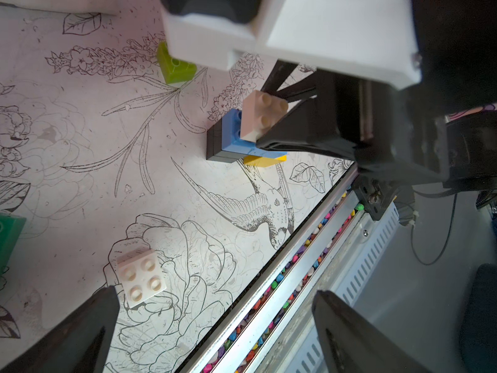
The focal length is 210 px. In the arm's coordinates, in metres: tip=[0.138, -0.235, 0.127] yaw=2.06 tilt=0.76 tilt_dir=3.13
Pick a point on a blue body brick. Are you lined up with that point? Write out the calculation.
Blue body brick: at (232, 132)
Spot straight below the gripper: (166, 261)
Error right in the picture ≈ 0.040 m
Error up in the picture ≈ 0.105 m
Picture right, in the arm's axes = (cos(yaw), sin(yaw)) = (cos(2.06), sin(2.06)) = (-0.470, 0.883)
Picture up, in the arm's axes = (-sin(yaw), cos(yaw)) = (-0.883, -0.470)
Move = error right × picture right + error up × picture up = 0.040 × (-0.470, 0.883) + 0.105 × (-0.883, -0.470) = (-0.112, -0.014) m
New position = tip + move = (0.138, -0.235) + (-0.112, -0.014) = (0.026, -0.249) m
Distance to move = √((-0.112)² + (-0.014)²) = 0.113 m
Lined up (within 0.02 m)? 0.113 ≥ 0.02, so no
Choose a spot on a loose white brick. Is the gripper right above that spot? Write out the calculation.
Loose white brick: at (142, 278)
Spot straight below the gripper: (166, 261)
Error right in the picture ≈ -0.023 m
Error up in the picture ≈ -0.008 m
Picture right, in the arm's axes = (cos(yaw), sin(yaw)) = (cos(2.06), sin(2.06)) = (-0.470, 0.883)
Picture up, in the arm's axes = (-sin(yaw), cos(yaw)) = (-0.883, -0.470)
Move = error right × picture right + error up × picture up = -0.023 × (-0.470, 0.883) + (-0.008) × (-0.883, -0.470) = (0.018, -0.017) m
New position = tip + move = (0.138, -0.235) + (0.018, -0.017) = (0.156, -0.252) m
Distance to move = √(0.018² + (-0.017)²) = 0.025 m
Lined up (within 0.02 m)? 0.025 ≥ 0.02, so no
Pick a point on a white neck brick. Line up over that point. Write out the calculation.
White neck brick: at (264, 112)
Spot straight below the gripper: (166, 261)
Error right in the picture ≈ 0.051 m
Error up in the picture ≈ 0.110 m
Picture right, in the arm's axes = (cos(yaw), sin(yaw)) = (cos(2.06), sin(2.06)) = (-0.470, 0.883)
Picture up, in the arm's axes = (-sin(yaw), cos(yaw)) = (-0.883, -0.470)
Move = error right × picture right + error up × picture up = 0.051 × (-0.470, 0.883) + 0.110 × (-0.883, -0.470) = (-0.121, -0.007) m
New position = tip + move = (0.138, -0.235) + (-0.121, -0.007) = (0.017, -0.242) m
Distance to move = √((-0.121)² + (-0.007)²) = 0.121 m
Already lined up (within 0.02 m)? 0.121 ≥ 0.02, so no
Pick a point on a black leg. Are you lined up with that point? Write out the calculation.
Black leg: at (215, 145)
Spot straight below the gripper: (166, 261)
Error right in the picture ≈ 0.039 m
Error up in the picture ≈ 0.107 m
Picture right, in the arm's axes = (cos(yaw), sin(yaw)) = (cos(2.06), sin(2.06)) = (-0.470, 0.883)
Picture up, in the arm's axes = (-sin(yaw), cos(yaw)) = (-0.883, -0.470)
Move = error right × picture right + error up × picture up = 0.039 × (-0.470, 0.883) + 0.107 × (-0.883, -0.470) = (-0.113, -0.016) m
New position = tip + move = (0.138, -0.235) + (-0.113, -0.016) = (0.025, -0.251) m
Distance to move = √((-0.113)² + (-0.016)²) = 0.114 m
Lined up (within 0.02 m)? 0.114 ≥ 0.02, so no
